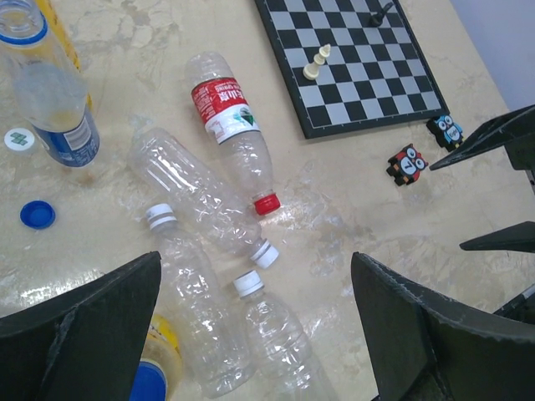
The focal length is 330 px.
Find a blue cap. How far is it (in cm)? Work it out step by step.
Location: (38, 215)
Edges: (37, 200), (37, 229)
Apparent size = 229 - 200 = 29 px
Physical size ~ 3.1 cm
Depth = focal length * physical size / apparent size = 330 * 3.1 / 29 = 35.3 cm
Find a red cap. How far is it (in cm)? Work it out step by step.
Location: (266, 205)
Edges: (256, 210), (277, 199)
Apparent size = sqrt((277 - 256)**2 + (210 - 199)**2) = 24 px
Physical size ~ 3.1 cm
Depth = focal length * physical size / apparent size = 330 * 3.1 / 24 = 42.6 cm
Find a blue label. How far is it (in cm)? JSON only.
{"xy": [73, 148], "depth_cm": 29.0}
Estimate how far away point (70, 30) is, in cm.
43.2
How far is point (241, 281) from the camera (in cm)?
37.4
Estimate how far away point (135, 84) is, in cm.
44.1
